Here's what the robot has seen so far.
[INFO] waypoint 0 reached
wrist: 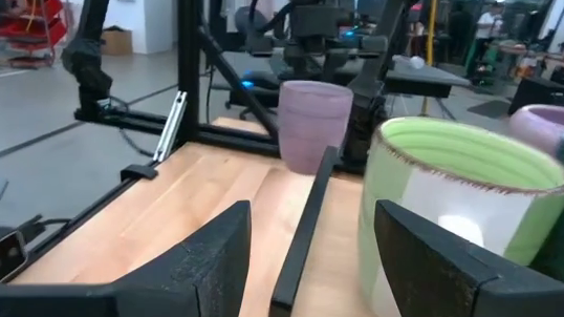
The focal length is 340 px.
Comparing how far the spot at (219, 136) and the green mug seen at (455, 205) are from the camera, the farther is the spot at (219, 136).
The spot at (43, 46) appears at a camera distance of 375.3cm.
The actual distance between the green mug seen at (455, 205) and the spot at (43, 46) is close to 471.0cm.
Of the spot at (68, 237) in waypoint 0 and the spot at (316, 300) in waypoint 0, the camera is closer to the spot at (316, 300) in waypoint 0.
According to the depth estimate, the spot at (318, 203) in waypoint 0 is 23.8cm from the camera.
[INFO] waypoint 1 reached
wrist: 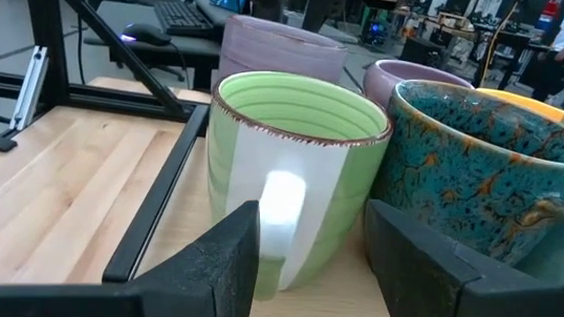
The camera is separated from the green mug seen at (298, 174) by 13.1cm.
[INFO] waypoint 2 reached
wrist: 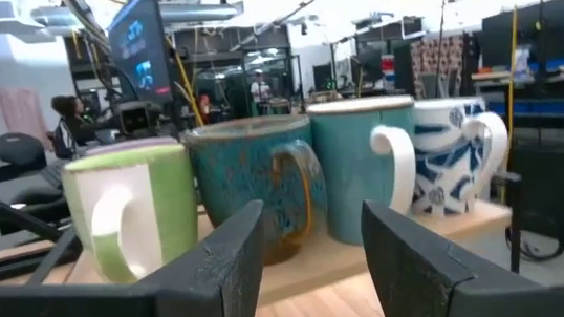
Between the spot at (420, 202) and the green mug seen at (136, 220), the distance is 24.0cm.
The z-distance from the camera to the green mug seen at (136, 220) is 21.5cm.
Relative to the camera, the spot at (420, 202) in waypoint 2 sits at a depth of 31.1cm.
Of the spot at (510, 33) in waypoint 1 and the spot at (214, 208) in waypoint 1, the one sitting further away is the spot at (510, 33) in waypoint 1.
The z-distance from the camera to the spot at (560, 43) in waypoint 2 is 216.9cm.
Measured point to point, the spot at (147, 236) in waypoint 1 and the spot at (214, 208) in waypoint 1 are 3.6cm apart.
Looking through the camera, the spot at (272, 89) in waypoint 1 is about 19.4cm away.
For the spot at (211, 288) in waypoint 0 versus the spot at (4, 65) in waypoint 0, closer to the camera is the spot at (211, 288) in waypoint 0.
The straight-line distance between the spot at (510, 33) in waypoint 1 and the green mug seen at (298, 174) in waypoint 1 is 438.0cm.
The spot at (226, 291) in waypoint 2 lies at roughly 6.1cm from the camera.
